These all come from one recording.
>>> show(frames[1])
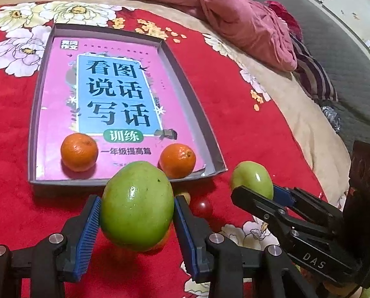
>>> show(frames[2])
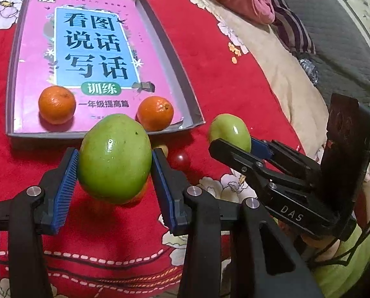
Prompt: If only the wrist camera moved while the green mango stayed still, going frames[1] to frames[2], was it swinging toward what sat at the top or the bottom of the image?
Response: the bottom

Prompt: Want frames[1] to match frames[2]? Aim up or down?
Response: down

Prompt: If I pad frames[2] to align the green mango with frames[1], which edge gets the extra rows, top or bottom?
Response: top

